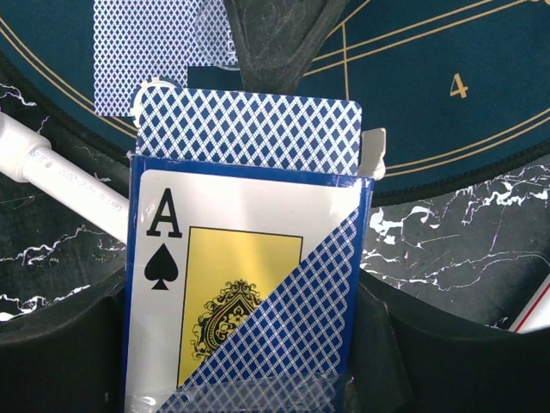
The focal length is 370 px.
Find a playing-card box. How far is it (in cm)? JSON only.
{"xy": [246, 232], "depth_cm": 10.2}
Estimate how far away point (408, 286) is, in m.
0.254
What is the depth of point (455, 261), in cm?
25.0
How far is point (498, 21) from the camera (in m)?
0.229
